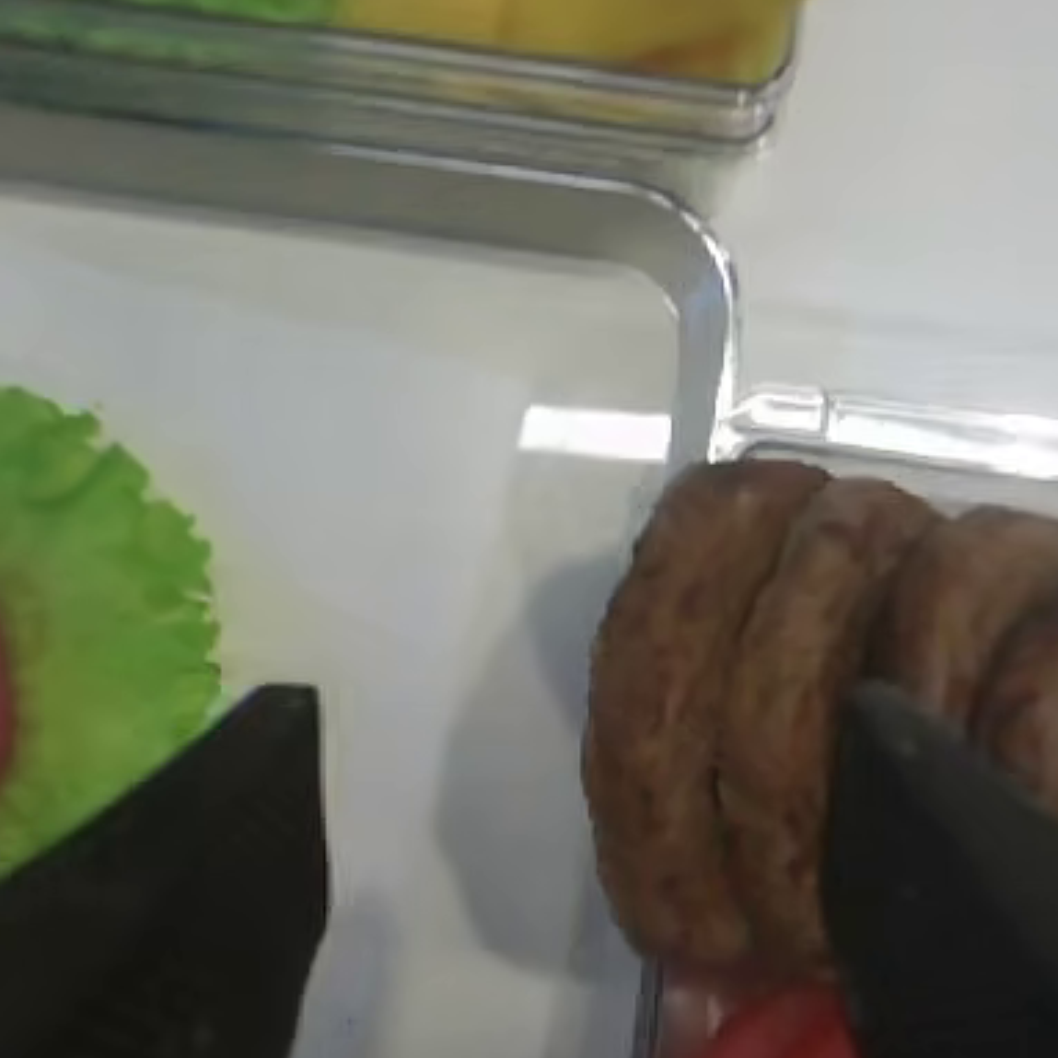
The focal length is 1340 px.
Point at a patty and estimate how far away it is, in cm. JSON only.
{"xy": [714, 540], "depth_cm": 21.9}
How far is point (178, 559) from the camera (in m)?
0.276
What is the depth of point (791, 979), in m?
0.236
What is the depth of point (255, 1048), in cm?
10.1
